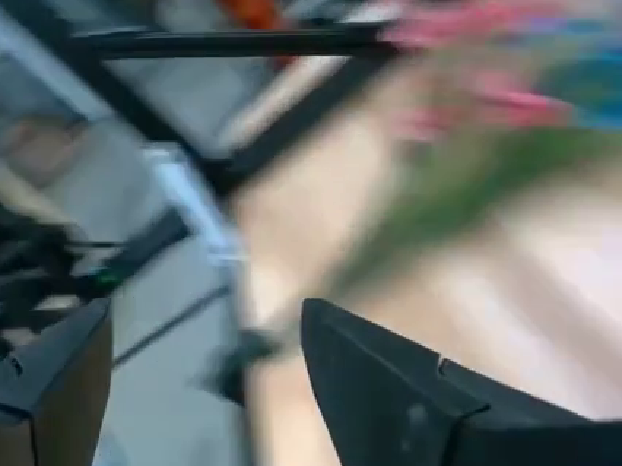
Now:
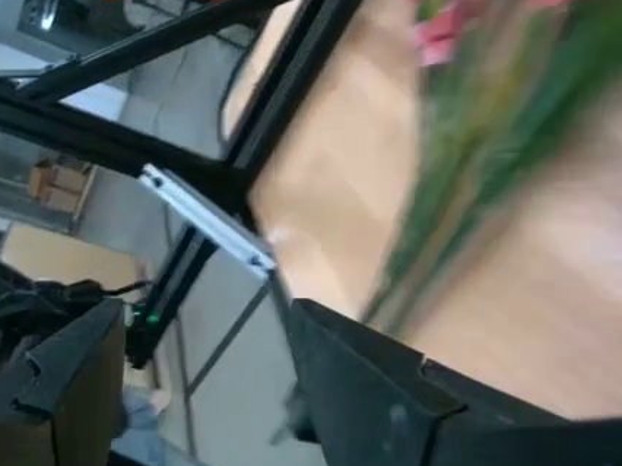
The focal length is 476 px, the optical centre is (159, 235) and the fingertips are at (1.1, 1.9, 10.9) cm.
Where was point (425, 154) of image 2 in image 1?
[391, 204]
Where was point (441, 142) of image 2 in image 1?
[406, 198]
